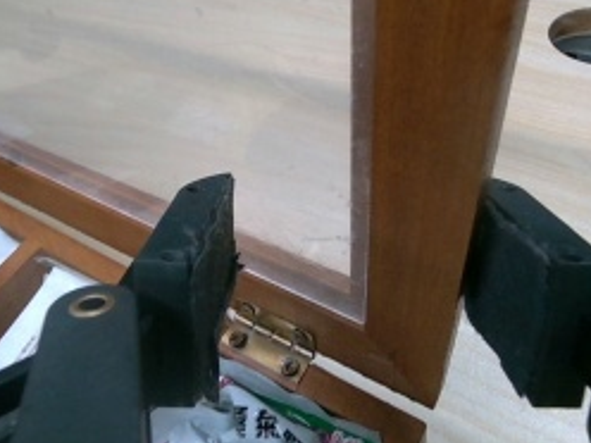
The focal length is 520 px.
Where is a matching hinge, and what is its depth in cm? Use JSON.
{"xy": [263, 339], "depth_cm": 13.3}
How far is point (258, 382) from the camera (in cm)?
12.9
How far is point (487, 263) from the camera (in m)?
0.079
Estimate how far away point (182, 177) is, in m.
0.111
